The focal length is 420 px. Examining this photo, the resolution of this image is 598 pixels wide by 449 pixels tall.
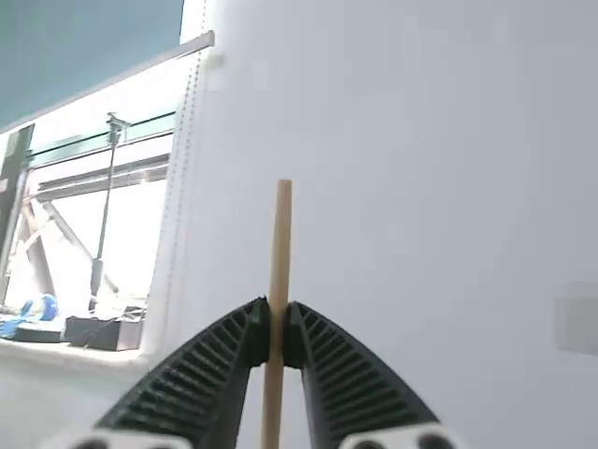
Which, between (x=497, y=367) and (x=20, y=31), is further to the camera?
(x=20, y=31)

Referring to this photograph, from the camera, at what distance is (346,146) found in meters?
0.59

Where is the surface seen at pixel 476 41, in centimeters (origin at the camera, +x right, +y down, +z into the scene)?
(22.2, -21.7, 52.3)

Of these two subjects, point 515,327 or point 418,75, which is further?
point 418,75

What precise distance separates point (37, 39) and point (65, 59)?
0.870 feet

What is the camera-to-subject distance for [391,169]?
1.789 ft

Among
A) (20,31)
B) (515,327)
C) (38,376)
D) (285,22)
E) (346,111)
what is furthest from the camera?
(20,31)

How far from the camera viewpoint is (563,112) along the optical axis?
0.45m

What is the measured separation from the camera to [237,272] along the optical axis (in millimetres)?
646

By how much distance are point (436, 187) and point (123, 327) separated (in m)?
0.65

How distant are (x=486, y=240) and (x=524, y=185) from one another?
0.07 m

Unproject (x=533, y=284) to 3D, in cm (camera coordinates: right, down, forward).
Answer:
(23.7, 6.5, 42.4)

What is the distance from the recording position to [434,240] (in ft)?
1.61

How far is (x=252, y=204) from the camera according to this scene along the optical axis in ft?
2.17

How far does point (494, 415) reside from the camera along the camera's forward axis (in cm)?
42.0

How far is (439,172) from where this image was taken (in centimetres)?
50.9

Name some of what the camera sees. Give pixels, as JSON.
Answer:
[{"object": "chopstick", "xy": [281, 235]}]

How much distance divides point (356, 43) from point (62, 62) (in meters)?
1.05
